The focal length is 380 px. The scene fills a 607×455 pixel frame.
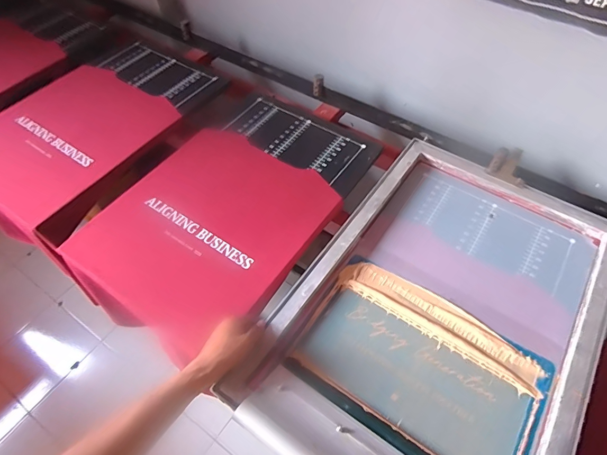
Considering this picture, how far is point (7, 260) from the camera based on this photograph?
1666 millimetres

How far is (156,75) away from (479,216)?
2.988 feet

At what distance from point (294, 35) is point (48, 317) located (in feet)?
4.579

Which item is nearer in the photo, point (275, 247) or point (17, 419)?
point (275, 247)

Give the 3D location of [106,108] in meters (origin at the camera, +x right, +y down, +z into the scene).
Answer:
(-0.470, -0.286, 0.954)

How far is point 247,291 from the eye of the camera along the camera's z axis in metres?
0.700

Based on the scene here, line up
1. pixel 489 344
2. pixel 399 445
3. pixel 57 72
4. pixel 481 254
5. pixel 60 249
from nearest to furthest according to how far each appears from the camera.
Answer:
1. pixel 399 445
2. pixel 489 344
3. pixel 481 254
4. pixel 60 249
5. pixel 57 72

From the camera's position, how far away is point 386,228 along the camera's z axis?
29.52 inches

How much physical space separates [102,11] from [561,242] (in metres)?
1.563

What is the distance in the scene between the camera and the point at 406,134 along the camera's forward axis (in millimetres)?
907

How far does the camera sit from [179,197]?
2.736 ft

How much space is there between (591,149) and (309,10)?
0.768 metres

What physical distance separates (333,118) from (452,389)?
69.5cm

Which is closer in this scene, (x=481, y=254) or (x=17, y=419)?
(x=481, y=254)

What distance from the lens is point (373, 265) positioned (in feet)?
2.308

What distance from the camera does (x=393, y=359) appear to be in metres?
0.592

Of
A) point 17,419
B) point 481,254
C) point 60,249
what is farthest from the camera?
point 17,419

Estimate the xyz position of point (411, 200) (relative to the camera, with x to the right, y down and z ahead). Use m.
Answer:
(0.234, -0.058, 0.789)

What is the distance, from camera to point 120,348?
4.887 ft

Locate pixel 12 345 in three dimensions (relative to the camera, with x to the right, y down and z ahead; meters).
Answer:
(-1.075, 0.442, 1.507)

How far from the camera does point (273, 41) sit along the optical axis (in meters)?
1.159

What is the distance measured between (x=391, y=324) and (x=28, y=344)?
1.490 meters

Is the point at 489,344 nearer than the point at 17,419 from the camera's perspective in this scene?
Yes
